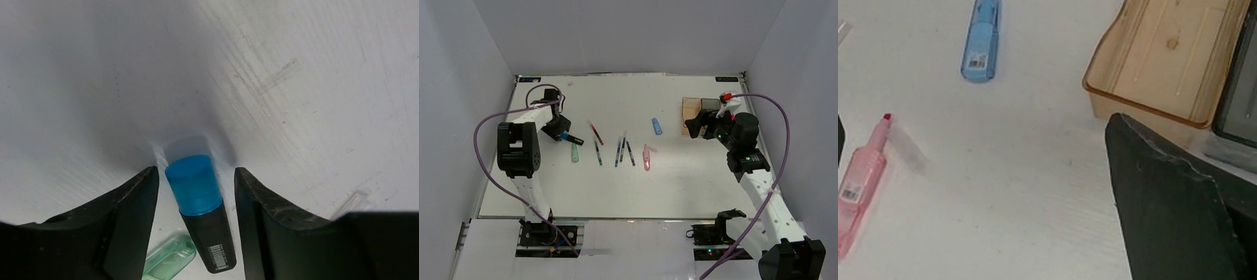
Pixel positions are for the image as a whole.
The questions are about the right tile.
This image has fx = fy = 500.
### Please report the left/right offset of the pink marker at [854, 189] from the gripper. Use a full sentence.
With respect to the gripper tips, the lateral displacement of the pink marker at [854, 189] is 10.1 centimetres to the left.

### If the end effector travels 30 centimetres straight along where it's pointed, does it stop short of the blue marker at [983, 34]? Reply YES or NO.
NO

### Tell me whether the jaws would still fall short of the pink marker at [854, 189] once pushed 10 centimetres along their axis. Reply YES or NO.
NO

